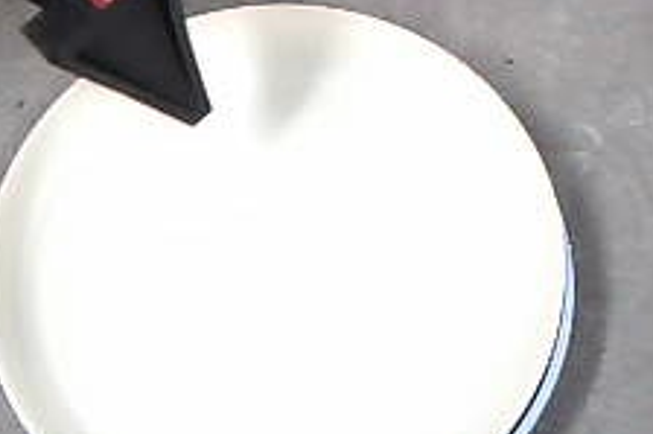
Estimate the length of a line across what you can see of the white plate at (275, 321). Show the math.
True size: about 19.9 cm
Opposite edges: (26, 427), (535, 148)
Size in the image = sqrt((535 - 26)^2 + (427 - 148)^2) = 580 px
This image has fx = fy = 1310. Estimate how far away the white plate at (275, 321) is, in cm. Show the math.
Distance = focal length * true size / size in the image = 1310 * 19.9 / 580 = 44.9 cm
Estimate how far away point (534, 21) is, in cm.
53.1
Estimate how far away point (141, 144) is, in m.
0.512
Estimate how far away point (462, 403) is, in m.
0.435
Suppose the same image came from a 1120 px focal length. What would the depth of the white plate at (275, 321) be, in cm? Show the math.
Distance = focal length * true size / size in the image = 1120 * 19.9 / 580 = 38.4 cm
